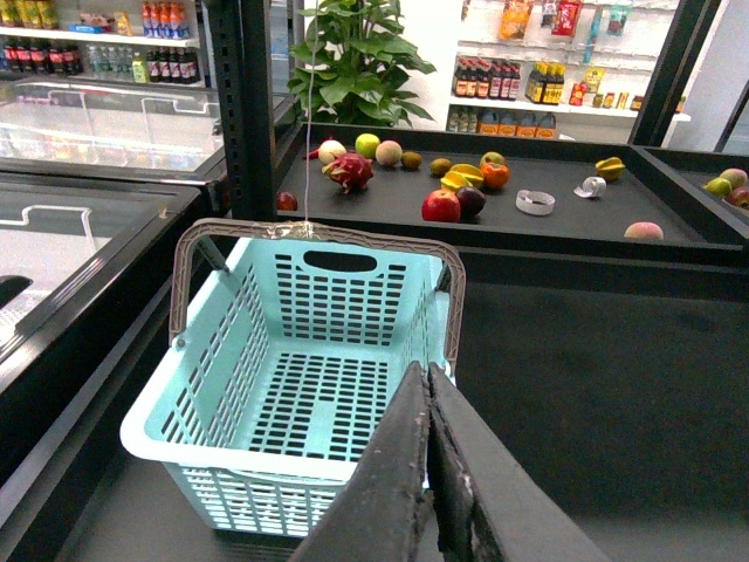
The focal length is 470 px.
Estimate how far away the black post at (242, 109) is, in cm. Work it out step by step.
True size ≈ 9.3 cm
Edge pixels: (220, 111), (271, 108)
Size in pixels = √((271 - 220)² + (111 - 108)²) = 51 px
Distance from the camera = focal length × true size / size in pixels = 470 × 9.3 / 51 = 85.7 cm
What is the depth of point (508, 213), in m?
1.282
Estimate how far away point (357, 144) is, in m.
1.551
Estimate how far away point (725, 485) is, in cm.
60.7
